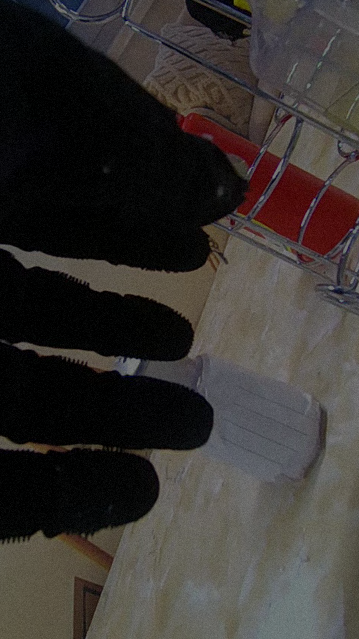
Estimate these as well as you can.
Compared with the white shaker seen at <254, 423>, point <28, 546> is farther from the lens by 0.225 m.
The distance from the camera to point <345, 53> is 0.118 m.
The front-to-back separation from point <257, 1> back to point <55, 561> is 0.296 m.
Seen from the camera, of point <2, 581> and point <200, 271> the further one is point <200, 271>.
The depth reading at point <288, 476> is 0.194 m.
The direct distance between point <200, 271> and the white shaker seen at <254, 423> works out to 0.355 m.
